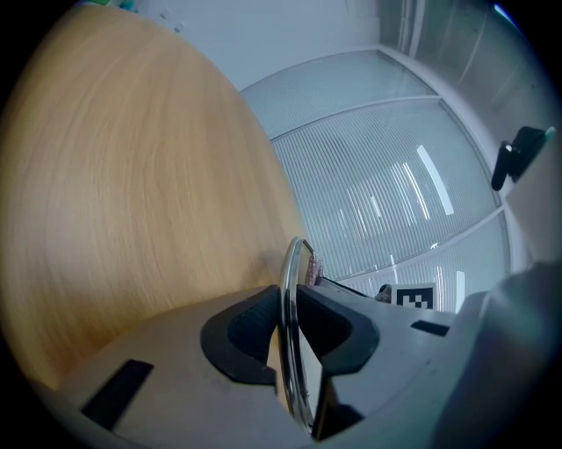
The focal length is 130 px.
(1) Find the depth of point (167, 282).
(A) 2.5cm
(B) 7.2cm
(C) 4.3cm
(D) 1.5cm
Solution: (B) 7.2cm
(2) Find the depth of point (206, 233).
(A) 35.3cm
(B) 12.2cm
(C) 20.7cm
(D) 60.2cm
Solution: (B) 12.2cm
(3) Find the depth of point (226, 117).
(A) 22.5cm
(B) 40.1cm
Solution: (A) 22.5cm
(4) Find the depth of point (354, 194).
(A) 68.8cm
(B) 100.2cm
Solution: (A) 68.8cm
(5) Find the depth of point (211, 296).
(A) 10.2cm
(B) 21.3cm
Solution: (A) 10.2cm
